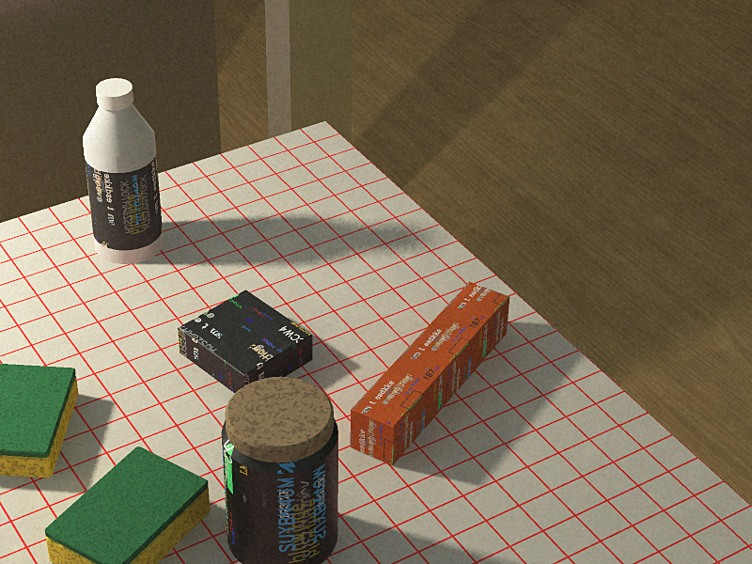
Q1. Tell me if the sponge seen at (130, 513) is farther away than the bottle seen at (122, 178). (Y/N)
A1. N.

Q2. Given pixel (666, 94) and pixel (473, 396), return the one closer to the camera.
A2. Pixel (473, 396).

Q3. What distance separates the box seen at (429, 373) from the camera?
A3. 1.22 m.

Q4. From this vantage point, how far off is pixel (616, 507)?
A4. 1.17 m.

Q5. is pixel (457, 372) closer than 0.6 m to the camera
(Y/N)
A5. N.

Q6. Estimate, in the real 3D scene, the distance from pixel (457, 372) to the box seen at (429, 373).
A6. 0.04 m.

